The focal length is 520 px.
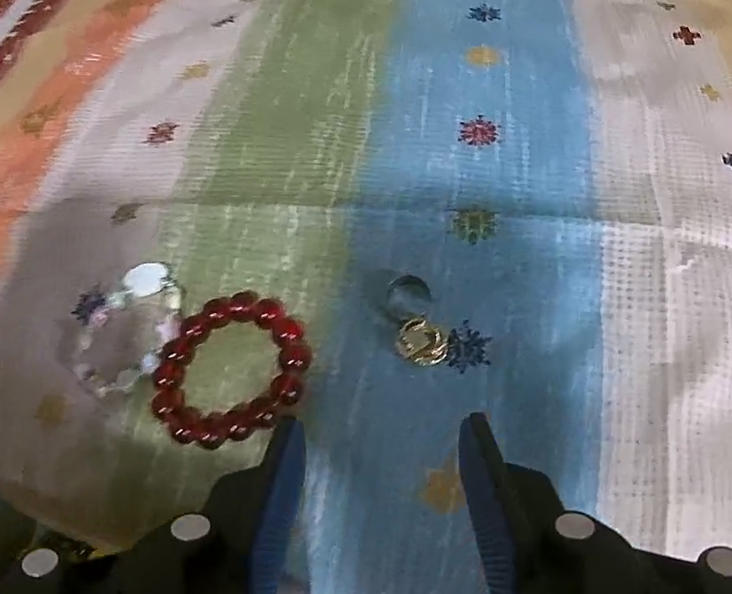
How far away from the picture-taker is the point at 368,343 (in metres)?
0.21

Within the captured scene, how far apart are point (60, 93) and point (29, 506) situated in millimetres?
316

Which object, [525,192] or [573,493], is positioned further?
[525,192]

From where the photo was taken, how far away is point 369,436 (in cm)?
19.8

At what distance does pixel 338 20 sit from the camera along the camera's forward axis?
321 mm

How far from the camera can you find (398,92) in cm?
27.7

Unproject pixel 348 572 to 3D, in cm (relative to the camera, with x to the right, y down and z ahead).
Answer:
(-0.7, 10.4, 17.4)

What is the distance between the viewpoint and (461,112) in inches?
10.34

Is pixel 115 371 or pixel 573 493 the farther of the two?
pixel 115 371

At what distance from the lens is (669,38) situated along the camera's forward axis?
0.895 feet

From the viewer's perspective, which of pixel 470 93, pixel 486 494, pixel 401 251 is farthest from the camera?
pixel 470 93

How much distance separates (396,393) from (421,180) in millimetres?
106

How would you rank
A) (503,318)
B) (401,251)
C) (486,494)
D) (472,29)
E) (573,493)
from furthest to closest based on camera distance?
(472,29), (401,251), (503,318), (573,493), (486,494)

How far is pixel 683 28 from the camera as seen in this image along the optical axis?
0.910 feet

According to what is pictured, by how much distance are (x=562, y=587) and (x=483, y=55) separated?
0.957ft

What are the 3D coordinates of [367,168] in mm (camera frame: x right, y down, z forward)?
(0, -65, 255)

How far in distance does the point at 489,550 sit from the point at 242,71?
0.32 m

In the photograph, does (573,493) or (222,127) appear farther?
(222,127)

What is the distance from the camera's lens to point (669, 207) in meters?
0.22

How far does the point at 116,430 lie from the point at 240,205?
12.8cm

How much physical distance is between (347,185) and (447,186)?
0.05m

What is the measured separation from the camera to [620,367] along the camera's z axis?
0.19m

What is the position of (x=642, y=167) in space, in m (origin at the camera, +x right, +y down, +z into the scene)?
(0.141, -0.067, 0.231)
